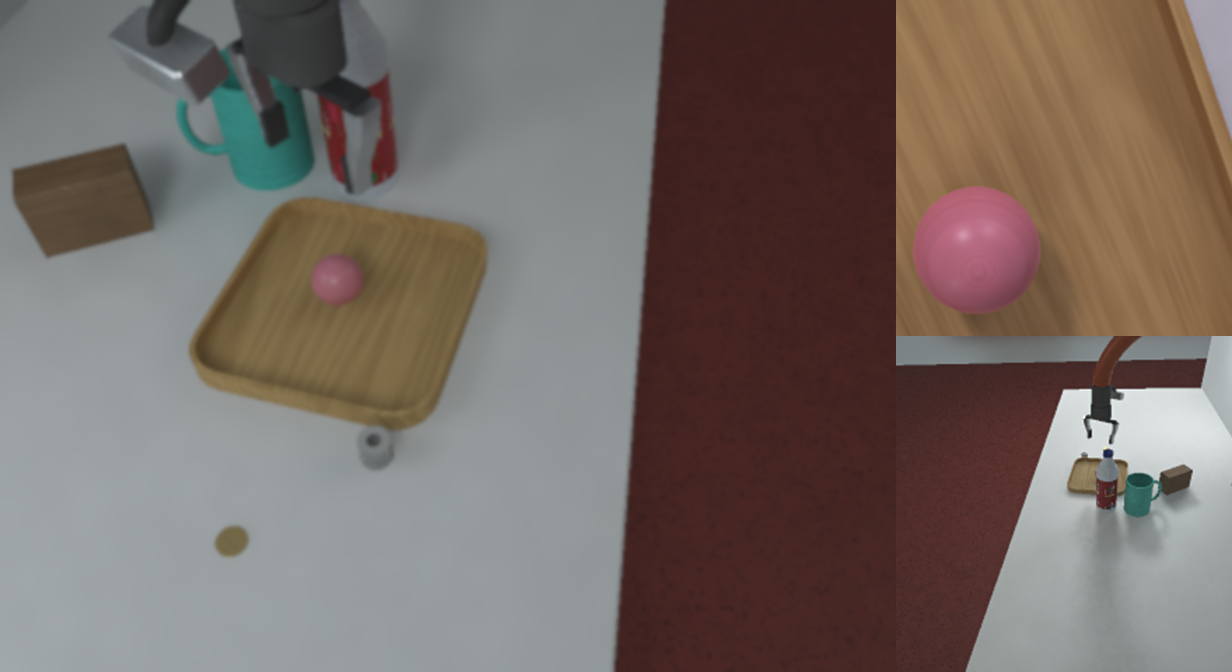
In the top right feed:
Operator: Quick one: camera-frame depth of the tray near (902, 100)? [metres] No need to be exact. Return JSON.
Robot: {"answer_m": 0.26}
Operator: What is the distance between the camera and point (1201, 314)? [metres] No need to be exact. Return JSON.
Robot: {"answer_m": 0.29}
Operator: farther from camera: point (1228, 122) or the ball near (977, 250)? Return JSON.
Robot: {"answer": "point (1228, 122)"}
